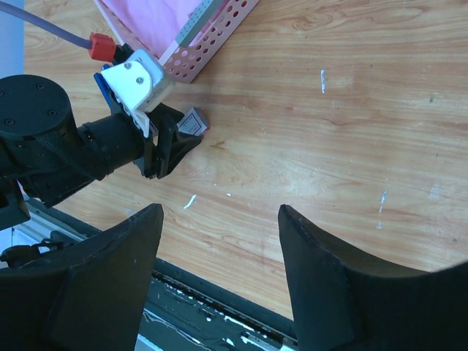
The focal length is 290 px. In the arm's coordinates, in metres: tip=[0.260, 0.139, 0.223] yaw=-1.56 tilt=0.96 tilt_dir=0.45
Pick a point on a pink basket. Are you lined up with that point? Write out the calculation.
Pink basket: pixel (183, 62)
Spot straight below the gripper: (320, 185)
Offset right in the picture: about -0.164 m
Offset up in the picture: about 0.156 m
Picture right, in the arm's axes = (cos(yaw), sin(yaw)) = (cos(-1.56), sin(-1.56)) = (0.011, -1.000)
Picture up, in the arm's axes = (-sin(yaw), cos(yaw)) = (1.000, 0.011)
Move = offset right * picture right + offset up * picture up = -0.164 * (0.011, -1.000) + 0.156 * (1.000, 0.011) = (0.154, 0.166) m
Goal = tip + move = (0.260, 0.139) + (0.154, 0.166) = (0.414, 0.305) m
Length of the move = sqrt(0.154^2 + 0.166^2) = 0.226 m
Lined up (within 0.02 m)? 0.226 >= 0.02, so no
